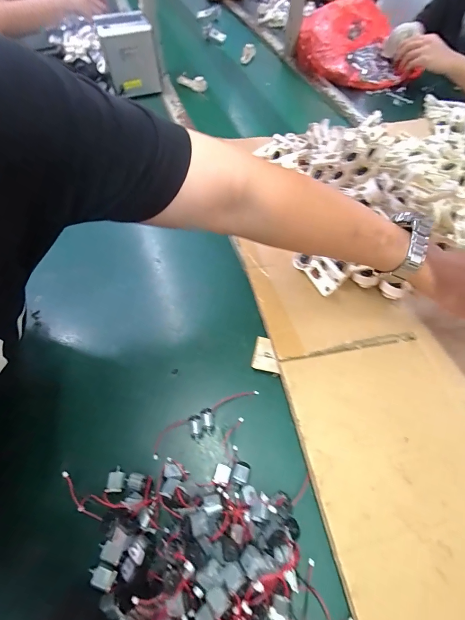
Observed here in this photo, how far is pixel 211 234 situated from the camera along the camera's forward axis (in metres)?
0.538

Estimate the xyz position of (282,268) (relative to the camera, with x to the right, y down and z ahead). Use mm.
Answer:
(82, -67, 511)

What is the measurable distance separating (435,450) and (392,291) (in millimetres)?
214

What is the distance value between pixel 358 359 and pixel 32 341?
0.461 meters

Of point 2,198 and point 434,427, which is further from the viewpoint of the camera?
point 434,427

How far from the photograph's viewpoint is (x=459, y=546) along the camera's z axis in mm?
313

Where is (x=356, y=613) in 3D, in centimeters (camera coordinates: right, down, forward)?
(11.2, 27.2, 28.2)

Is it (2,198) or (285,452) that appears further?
(285,452)

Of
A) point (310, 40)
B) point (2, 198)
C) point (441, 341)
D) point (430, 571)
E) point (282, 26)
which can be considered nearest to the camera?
point (2, 198)

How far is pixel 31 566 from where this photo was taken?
321mm

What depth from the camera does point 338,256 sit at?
1.200ft

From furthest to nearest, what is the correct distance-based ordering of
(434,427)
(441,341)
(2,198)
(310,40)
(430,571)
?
(310,40) > (441,341) > (434,427) > (430,571) > (2,198)

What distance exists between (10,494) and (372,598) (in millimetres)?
396

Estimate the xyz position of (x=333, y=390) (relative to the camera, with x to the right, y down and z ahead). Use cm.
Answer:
(12.4, 9.9, 38.7)

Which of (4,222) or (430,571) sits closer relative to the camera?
(4,222)

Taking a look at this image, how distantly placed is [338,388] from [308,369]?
1.65 inches

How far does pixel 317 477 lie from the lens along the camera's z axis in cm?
33.5

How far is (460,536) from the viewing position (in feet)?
1.038

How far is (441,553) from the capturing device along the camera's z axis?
12.24 inches

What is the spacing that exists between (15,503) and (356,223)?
494 mm

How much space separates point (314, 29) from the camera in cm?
92.6

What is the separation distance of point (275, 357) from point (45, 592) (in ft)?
1.110

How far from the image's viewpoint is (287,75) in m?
0.967
